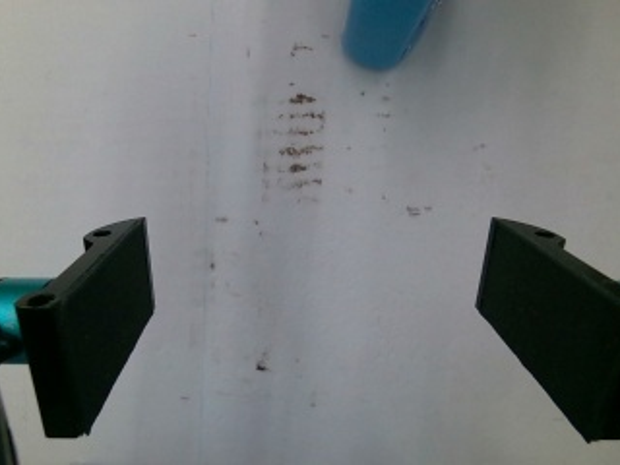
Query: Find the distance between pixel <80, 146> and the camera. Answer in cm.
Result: Somewhere near 27.2 centimeters.
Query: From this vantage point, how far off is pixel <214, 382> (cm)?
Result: It's about 27.9 centimeters away.
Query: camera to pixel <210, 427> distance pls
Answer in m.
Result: I'd estimate 0.280 meters.
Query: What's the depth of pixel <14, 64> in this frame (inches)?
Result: I'd estimate 10.6 inches.
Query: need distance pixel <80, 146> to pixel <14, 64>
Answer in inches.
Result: Around 2.9 inches.
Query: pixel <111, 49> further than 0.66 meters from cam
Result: no
